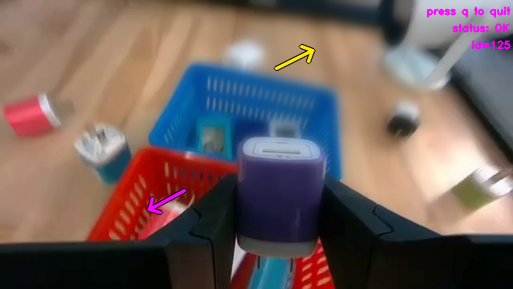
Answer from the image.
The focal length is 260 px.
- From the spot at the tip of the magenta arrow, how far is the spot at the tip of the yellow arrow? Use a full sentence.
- The distance of the spot at the tip of the magenta arrow from the spot at the tip of the yellow arrow is about 13.7 in.
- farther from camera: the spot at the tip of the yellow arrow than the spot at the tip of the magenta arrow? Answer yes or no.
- yes
